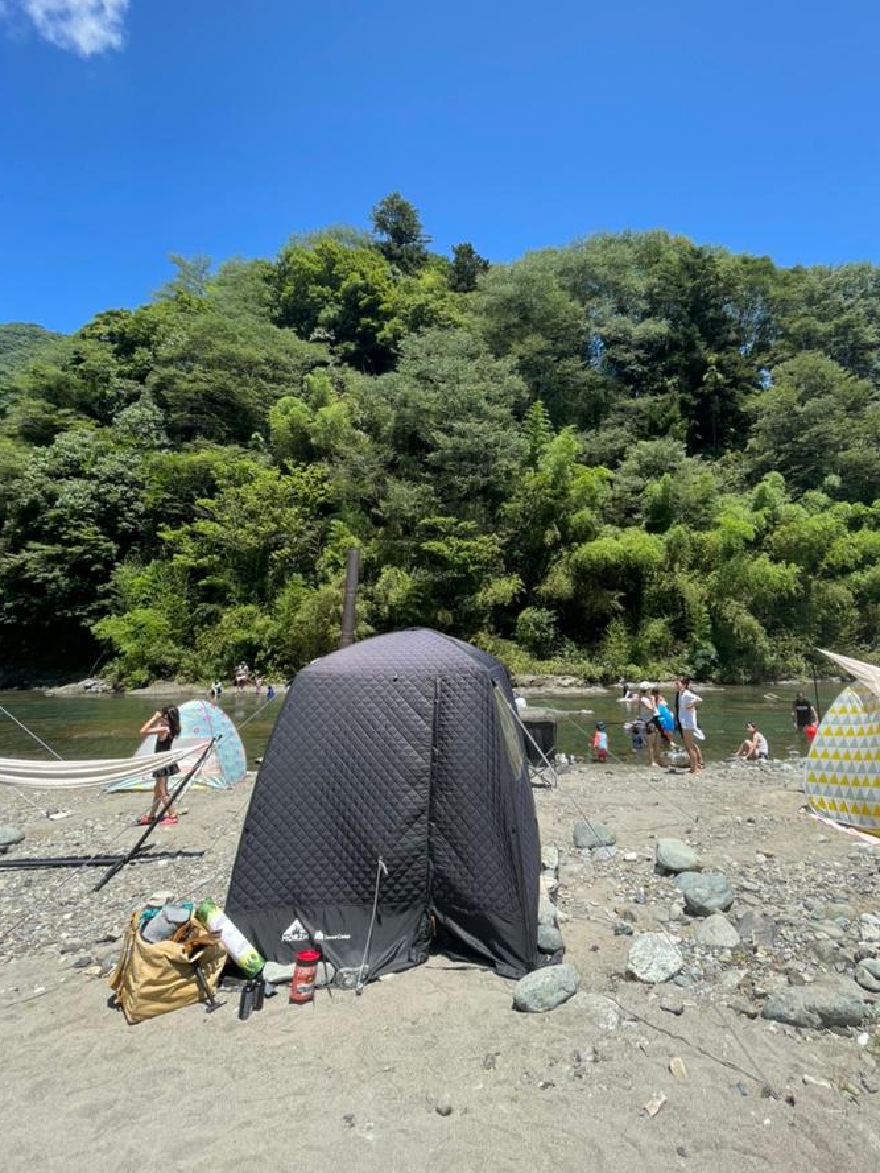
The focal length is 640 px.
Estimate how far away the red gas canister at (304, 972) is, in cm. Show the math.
Edge pixels: (309, 947), (299, 1005)
True span ≈ 38.8 cm
Apparent span = √((309 − 299)² + (1005 − 947)²) = 59 px
Depth = focal length × true span ÷ apparent span = 640 × 38.8 ÷ 59 = 420.9 cm
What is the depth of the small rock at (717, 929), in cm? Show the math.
Edge pixels: (694, 935), (740, 935)
True span ≈ 36.3 cm
Apparent span = 740 − 694 = 46 px
Depth = focal length × true span ÷ apparent span = 640 × 36.3 ÷ 46 = 505.0 cm
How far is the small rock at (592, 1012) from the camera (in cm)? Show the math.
Edge pixels: (574, 995), (622, 1024)
True span ≈ 35.9 cm
Apparent span = √((622 − 574)² + (1024 − 995)²) = 56 px
Depth = focal length × true span ÷ apparent span = 640 × 35.9 ÷ 56 = 410.3 cm
